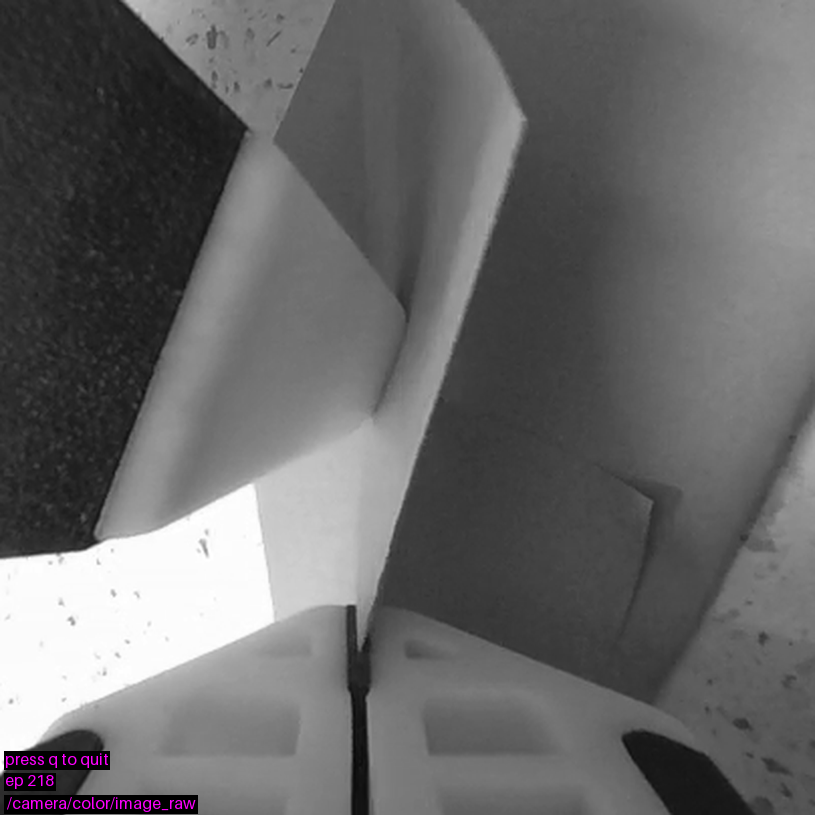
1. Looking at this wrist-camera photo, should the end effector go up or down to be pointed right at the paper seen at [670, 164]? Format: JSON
{"estimate": "up"}
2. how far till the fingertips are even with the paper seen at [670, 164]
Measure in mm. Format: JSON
{"estimate_mm": 28}
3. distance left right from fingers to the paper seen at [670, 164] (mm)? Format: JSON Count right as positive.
{"right_mm": 38}
